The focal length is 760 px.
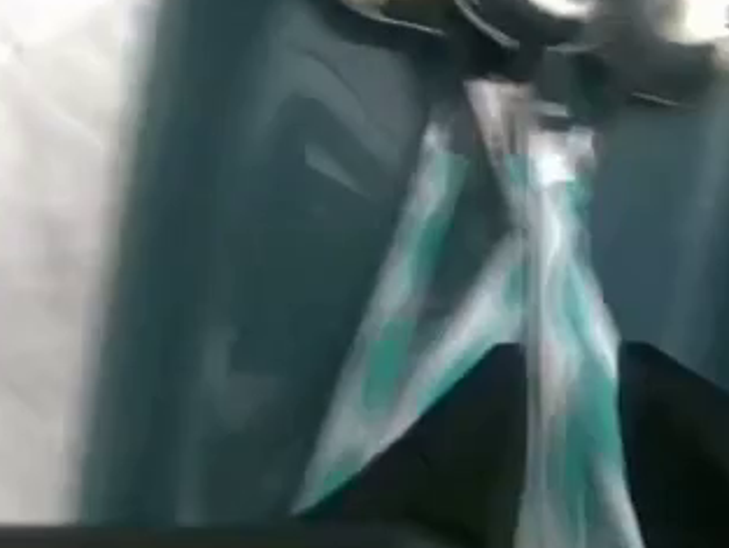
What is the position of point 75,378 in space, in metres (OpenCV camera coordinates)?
(-0.054, 0.020, 0.155)

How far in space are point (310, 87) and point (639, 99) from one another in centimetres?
7.0

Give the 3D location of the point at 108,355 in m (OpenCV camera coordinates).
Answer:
(-0.047, 0.015, 0.154)

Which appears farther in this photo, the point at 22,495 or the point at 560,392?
the point at 22,495

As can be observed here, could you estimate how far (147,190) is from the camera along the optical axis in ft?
0.50

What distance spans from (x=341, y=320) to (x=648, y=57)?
3.31 inches

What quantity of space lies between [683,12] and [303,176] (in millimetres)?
85

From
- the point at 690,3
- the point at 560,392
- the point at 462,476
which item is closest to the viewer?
the point at 462,476

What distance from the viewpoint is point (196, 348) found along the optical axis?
0.520 feet

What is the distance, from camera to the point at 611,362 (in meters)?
0.13

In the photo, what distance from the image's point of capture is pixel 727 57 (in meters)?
0.15

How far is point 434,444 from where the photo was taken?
74mm

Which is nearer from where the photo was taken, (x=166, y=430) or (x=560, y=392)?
(x=560, y=392)

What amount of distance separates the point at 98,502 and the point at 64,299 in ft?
0.13

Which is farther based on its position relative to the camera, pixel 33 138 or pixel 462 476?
pixel 33 138

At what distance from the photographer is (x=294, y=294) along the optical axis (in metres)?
0.16

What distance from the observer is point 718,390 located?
0.271 ft

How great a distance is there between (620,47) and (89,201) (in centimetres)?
10.7

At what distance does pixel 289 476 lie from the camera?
0.17 metres

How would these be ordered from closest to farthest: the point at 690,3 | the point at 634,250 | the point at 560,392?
1. the point at 560,392
2. the point at 690,3
3. the point at 634,250

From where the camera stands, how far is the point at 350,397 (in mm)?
162

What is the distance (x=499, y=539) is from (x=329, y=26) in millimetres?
112

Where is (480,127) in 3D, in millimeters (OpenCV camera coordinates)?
(24, -30, 150)
